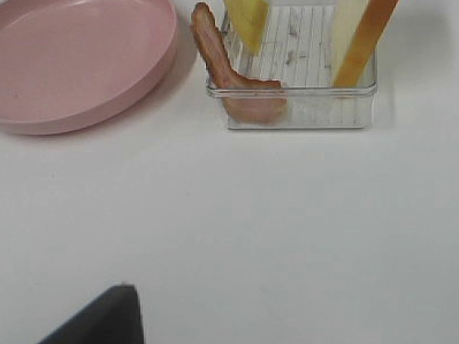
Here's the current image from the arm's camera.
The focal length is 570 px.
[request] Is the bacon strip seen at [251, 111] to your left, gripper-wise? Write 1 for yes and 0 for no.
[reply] 1
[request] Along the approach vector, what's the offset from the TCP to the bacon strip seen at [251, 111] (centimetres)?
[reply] 34.6 cm.
